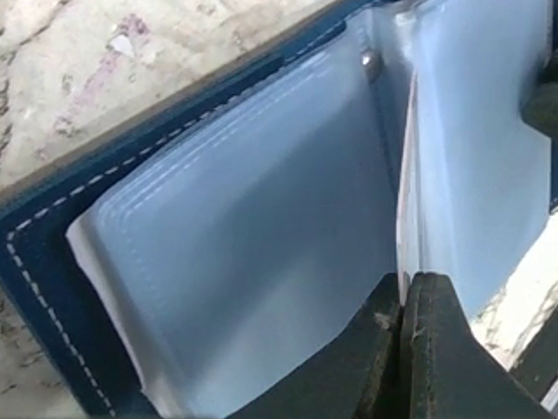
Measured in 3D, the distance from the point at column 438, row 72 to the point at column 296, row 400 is 9.7 centimeters.
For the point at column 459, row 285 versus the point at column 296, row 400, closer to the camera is the point at column 296, row 400.
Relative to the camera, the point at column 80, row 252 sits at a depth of 12.5 centimeters.
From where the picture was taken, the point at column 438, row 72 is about 16.1 centimeters away.
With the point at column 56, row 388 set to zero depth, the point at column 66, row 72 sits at -2.1 centimeters.
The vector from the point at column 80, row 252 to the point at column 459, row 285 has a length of 10.8 centimeters.
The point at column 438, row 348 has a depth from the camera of 10.0 centimeters.
